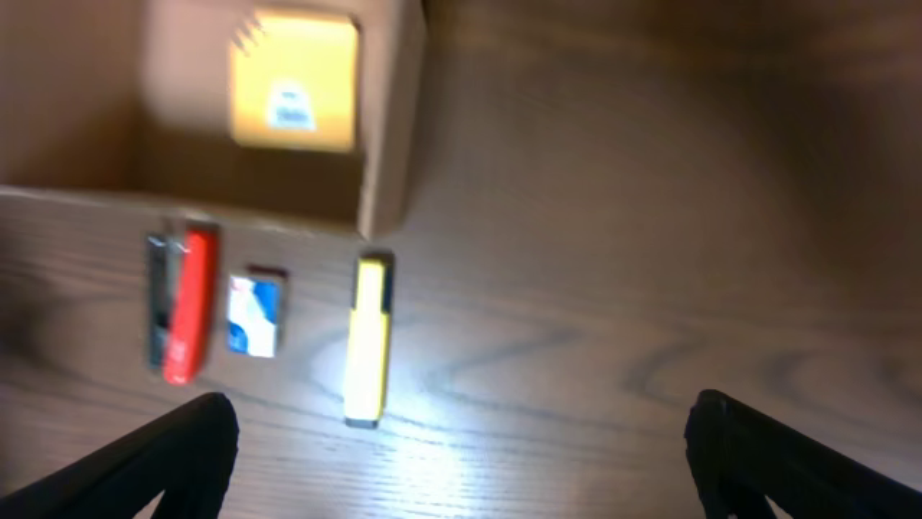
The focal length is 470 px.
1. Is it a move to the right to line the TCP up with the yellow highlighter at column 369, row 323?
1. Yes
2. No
2
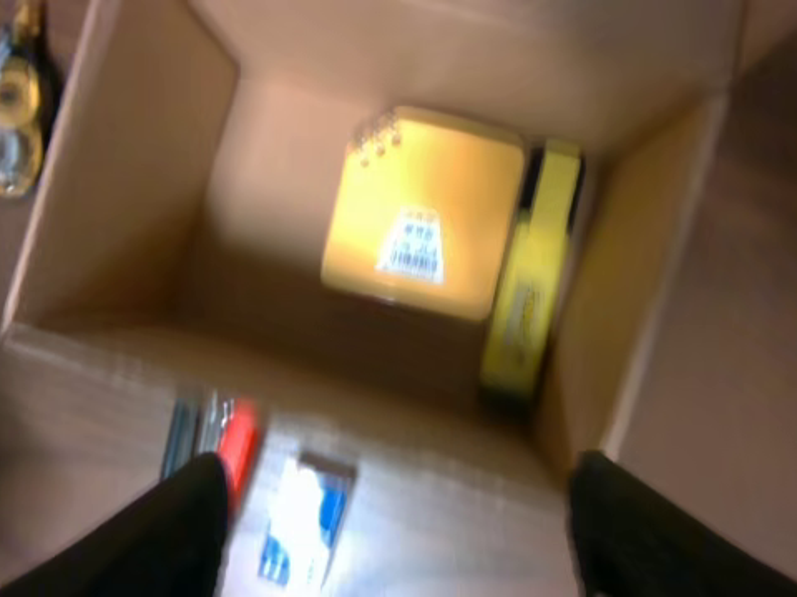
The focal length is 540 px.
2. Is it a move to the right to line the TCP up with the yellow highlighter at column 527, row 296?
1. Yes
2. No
1
